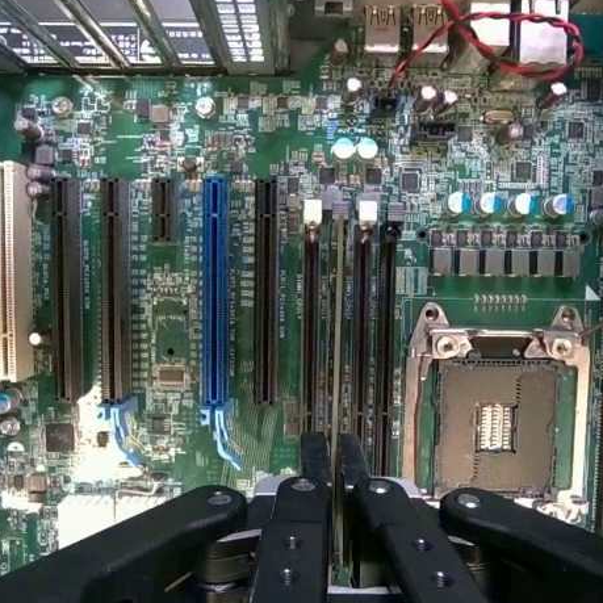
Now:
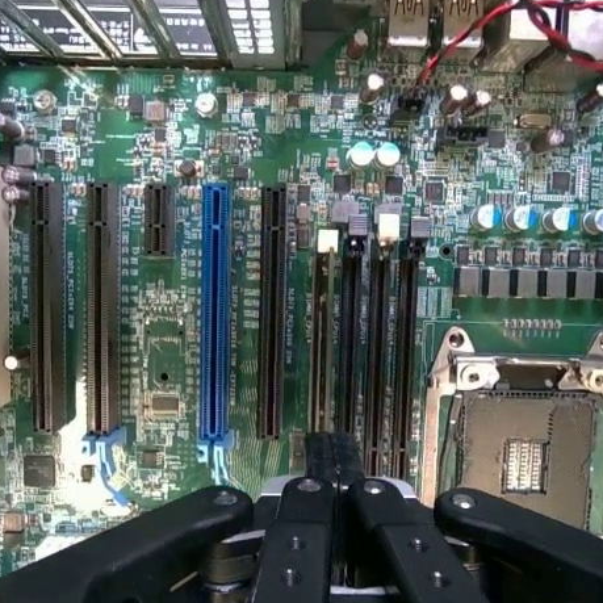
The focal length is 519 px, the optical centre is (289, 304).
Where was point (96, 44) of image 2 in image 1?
[107, 55]
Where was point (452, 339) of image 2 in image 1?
[428, 314]
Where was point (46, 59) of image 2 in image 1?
[63, 70]
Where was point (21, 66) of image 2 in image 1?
[41, 76]
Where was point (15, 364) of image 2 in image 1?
[38, 340]
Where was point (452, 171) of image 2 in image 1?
[426, 163]
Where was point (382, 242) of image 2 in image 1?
[363, 226]
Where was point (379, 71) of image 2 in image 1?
[358, 75]
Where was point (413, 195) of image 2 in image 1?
[391, 184]
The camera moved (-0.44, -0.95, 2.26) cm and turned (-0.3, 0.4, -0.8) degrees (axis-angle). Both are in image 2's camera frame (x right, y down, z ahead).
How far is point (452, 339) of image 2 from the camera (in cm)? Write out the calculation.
In image 1: (428, 314)
Lens distortion: small
Corrected for the turn = (428, 314) rotated by (0.3, -0.4, 0.8) degrees = (424, 313)
Parallax in x = 424 - 452 = -28 px
Pixels from centre = 424 - 289 = 135 px
Depth = (focal length * move right - pixels from centre * move ahead) / parallax = (519 * (-0.44) - 135 * 2.26) / (-28) = (-228.36 - 305.1) / (-28) = -533.46 / (-28) = 19.1 cm
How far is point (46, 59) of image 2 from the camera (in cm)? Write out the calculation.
In image 1: (63, 70)
Lens distortion: small
Corrected for the turn = (63, 70) rotated by (0.3, -0.4, 0.8) degrees = (61, 63)
Parallax in x = 61 - 46 = 15 px
Pixels from centre = 61 - 289 = -228 px
Depth = (focal length * move right - pixels from centre * move ahead) / parallax = (519 * (-0.44) - (-228) * 2.26) / 15 = (-228.36 - (-515.28)) / 15 = 286.92 / 15 = 19.1 cm
